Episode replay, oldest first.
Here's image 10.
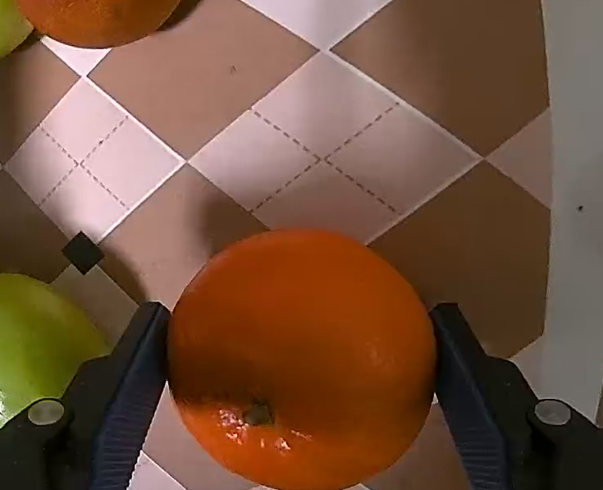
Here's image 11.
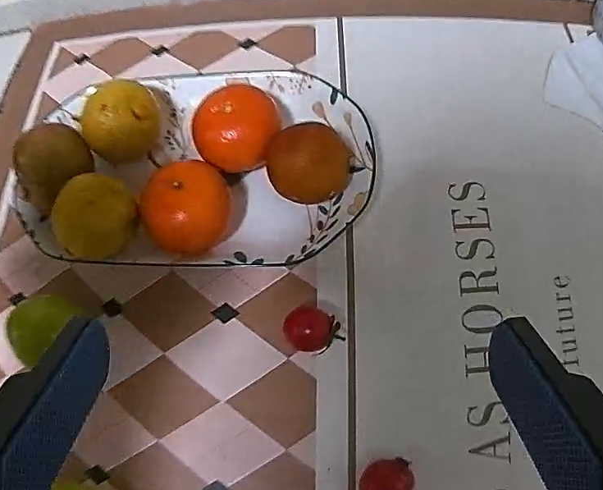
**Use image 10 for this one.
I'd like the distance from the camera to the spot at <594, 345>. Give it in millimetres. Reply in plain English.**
Somewhere near 123 mm.

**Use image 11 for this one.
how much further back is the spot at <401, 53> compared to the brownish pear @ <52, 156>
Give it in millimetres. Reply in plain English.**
The spot at <401, 53> sits 93 mm further back.

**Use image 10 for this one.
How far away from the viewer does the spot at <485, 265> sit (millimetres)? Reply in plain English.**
129 mm.

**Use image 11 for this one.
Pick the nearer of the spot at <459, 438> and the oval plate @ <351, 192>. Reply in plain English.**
The spot at <459, 438>, I think.

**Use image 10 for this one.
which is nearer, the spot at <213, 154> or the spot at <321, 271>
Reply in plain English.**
Pretty sure it's the spot at <321, 271>.

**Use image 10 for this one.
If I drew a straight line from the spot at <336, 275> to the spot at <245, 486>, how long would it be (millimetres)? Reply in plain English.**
My estimate is 102 mm.

